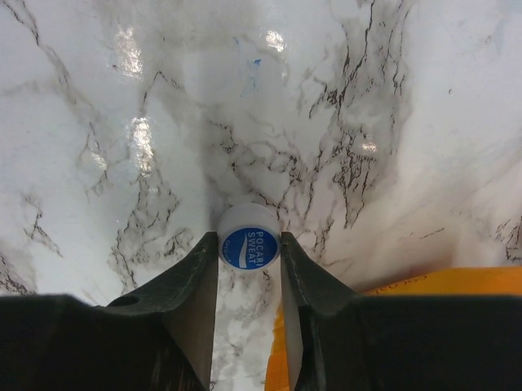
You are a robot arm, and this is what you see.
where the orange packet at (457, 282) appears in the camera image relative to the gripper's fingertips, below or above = below
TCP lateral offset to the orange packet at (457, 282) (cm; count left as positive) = -9.6
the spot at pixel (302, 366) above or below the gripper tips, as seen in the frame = below
